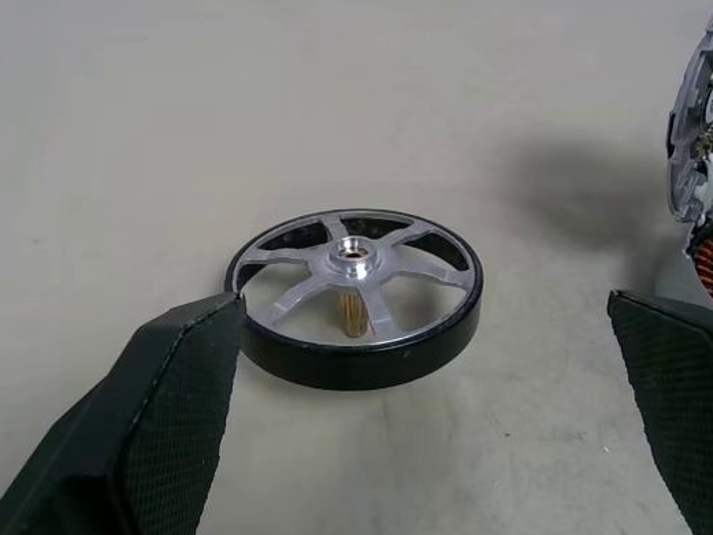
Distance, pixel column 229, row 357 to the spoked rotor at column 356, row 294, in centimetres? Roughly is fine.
I get 7 centimetres.
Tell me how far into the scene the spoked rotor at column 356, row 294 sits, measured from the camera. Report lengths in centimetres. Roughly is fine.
Estimated at 16 centimetres.
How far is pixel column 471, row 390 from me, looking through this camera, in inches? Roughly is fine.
Around 7 inches.
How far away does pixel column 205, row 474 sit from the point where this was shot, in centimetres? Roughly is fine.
Close to 8 centimetres.
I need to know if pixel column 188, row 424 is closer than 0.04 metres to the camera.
No.
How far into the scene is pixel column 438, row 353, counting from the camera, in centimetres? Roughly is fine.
Depth: 14 centimetres.
